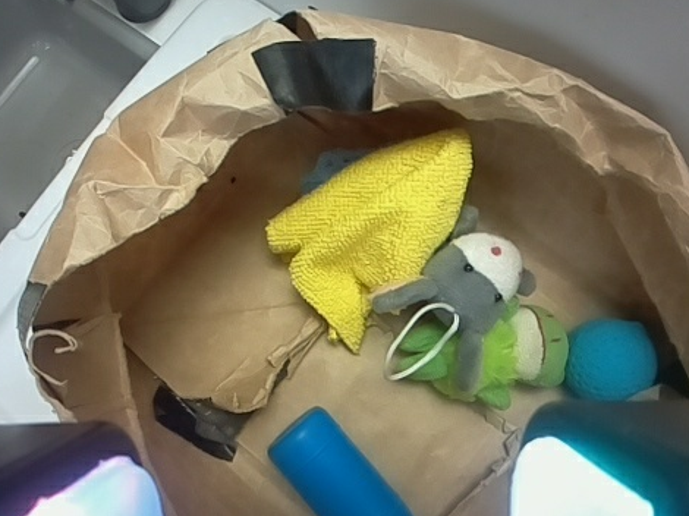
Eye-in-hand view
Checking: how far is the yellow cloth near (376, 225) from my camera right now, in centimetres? Seen from the camera, the yellow cloth near (376, 225) lies at a depth of 19.3 cm.
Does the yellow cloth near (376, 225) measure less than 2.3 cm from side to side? no
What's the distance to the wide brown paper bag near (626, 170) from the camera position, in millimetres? The range from the camera to the wide brown paper bag near (626, 170) is 162 mm.
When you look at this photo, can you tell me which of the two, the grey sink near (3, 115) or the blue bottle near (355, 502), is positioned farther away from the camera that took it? In this photo, of the grey sink near (3, 115) and the blue bottle near (355, 502), the more distant one is the grey sink.
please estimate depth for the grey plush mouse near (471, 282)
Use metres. Relative to the camera, the grey plush mouse near (471, 282) sits at a depth of 0.191 m.
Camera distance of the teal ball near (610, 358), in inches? The depth of the teal ball near (610, 358) is 8.0 in.
